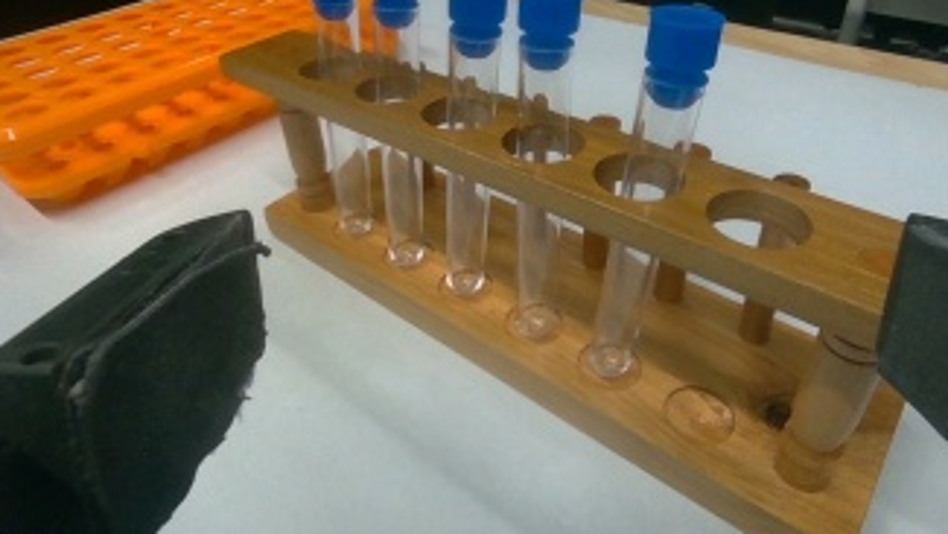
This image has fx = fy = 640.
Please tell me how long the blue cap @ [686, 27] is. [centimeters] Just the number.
2.1
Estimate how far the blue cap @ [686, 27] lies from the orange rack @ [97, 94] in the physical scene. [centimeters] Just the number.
28.7
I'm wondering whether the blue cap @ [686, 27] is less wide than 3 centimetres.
yes
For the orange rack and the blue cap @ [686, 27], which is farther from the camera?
orange rack
